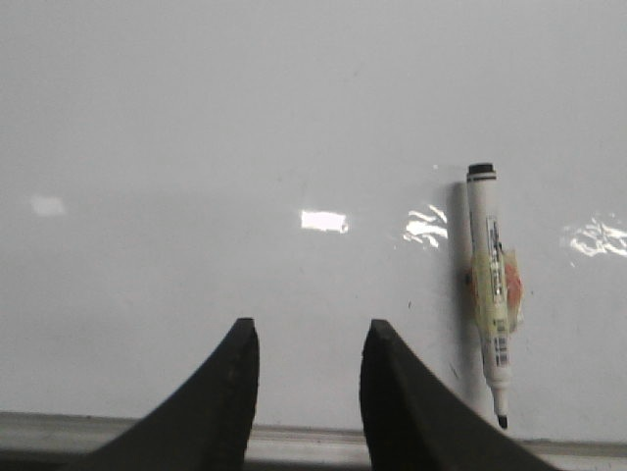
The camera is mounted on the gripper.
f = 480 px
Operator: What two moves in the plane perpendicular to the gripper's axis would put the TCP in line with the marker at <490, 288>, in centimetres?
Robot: Right by 9.4 centimetres, down by 5.3 centimetres.
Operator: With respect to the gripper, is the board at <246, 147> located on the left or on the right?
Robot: Left.
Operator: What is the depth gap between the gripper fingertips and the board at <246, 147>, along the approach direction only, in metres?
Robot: ~0.167 metres.
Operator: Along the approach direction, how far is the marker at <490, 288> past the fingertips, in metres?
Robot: ~0.126 metres.
